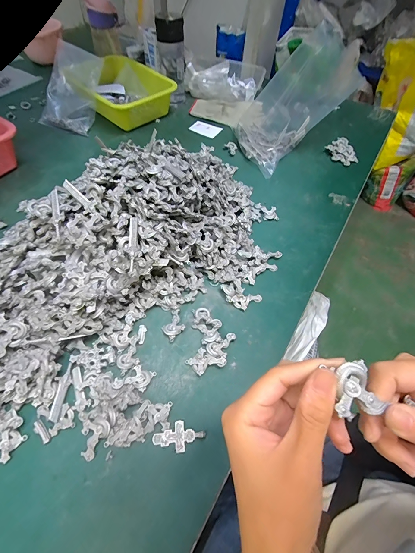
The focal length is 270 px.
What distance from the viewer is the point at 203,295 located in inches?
16.57

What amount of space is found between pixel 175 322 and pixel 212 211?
0.207 m

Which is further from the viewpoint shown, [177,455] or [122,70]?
[122,70]

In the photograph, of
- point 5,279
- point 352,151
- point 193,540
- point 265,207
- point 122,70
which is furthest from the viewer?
point 122,70

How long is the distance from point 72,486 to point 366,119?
98.1cm

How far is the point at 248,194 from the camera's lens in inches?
22.02

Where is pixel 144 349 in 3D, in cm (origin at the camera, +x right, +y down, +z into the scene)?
(-8.6, 10.0, 37.3)

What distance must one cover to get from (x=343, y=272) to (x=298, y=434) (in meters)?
1.306

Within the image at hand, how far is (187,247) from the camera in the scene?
409 mm

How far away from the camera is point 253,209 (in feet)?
1.720

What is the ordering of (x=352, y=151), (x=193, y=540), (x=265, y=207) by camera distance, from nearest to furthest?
(x=193, y=540), (x=265, y=207), (x=352, y=151)

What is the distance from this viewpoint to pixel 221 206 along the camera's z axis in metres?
0.498

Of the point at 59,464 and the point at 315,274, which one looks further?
the point at 315,274

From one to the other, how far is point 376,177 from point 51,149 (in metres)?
1.649

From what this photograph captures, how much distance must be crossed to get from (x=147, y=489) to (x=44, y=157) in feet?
2.191

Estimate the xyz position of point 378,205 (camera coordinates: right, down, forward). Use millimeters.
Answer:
(1009, -417, 1617)

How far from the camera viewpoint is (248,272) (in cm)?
43.2

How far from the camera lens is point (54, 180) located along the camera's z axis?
581 millimetres

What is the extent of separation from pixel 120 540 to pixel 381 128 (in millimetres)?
981

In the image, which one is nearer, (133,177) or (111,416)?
(111,416)

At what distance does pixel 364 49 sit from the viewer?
1.677 m

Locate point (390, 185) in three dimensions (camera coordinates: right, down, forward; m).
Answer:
(1.054, -0.526, 1.578)

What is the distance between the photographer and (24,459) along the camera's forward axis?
0.295 m
